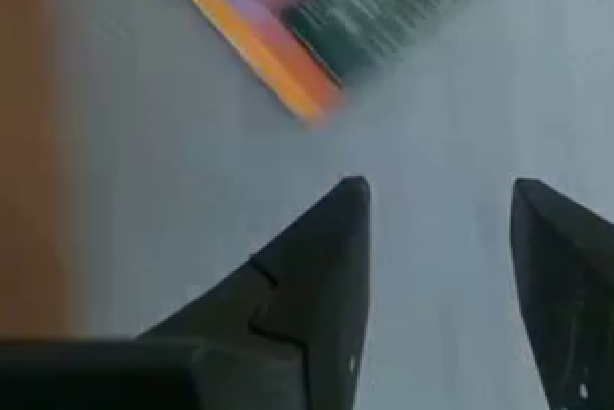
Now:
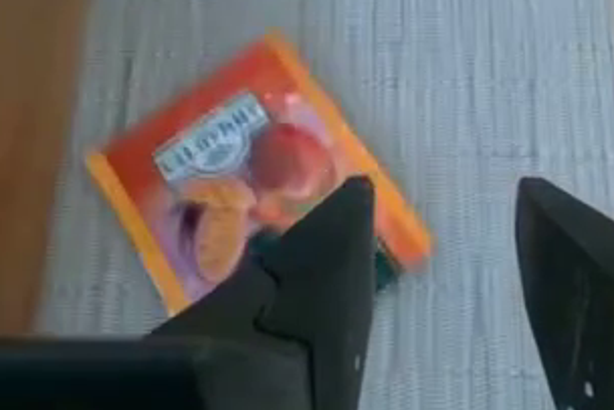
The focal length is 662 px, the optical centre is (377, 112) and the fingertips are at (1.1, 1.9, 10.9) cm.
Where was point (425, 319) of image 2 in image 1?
[495, 26]
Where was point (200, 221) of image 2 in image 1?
out of view
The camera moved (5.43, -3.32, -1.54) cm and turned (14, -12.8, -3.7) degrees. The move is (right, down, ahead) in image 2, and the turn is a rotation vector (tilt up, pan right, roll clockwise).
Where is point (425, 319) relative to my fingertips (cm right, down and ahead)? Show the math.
Same point in image 1: (495, 26)
Lens distortion: small
Without the rotation = (495, 26) rotated by (-14, 12.8, 3.7) degrees = (658, 202)
Disparity in x = 658 - 425 = 233 px
Pixels from centre = 658 - 377 = 281 px
Depth = (focal length × move right - pixels from centre × move ahead) / disparity = (662 × 5.43 - 281 × (-1.54)) / 233 = (3594.66 - (-432.74)) / 233 = 4027.4 / 233 = 17.3 cm
Right of the camera = (x - centre x) × depth / focal length = (425 - 377) × 17.3 / 662 = 1.3 cm
Down from the camera = (y - centre y) × depth / focal length = (319 - 112) × 17.3 / 662 = 5.4 cm
From the fingertips = (right, down, depth) - fingertips = (1.3, 5.4, 17.3) - (1.1, 1.9, 10.9) = (0.2, 3.5, 6.4) cm
Between the fingers? no
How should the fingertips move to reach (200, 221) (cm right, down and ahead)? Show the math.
Same point in image 1: out of view, so can't triangulate
Estimated depth ≈ 17.9 cm
Right of the camera = (x - centre x) × depth / focal length = (200 - 377) × 17.9 / 662 = -4.8 cm
Down from the camera = (y - centre y) × depth / focal length = (221 - 112) × 17.9 / 662 = 2.9 cm
From the fingertips = (right, down, depth) - fingertips = (-4.8, 2.9, 17.9) - (1.1, 1.9, 10.9) = (-5.9, 1.0, 7.0) cm
Between the fingers? no
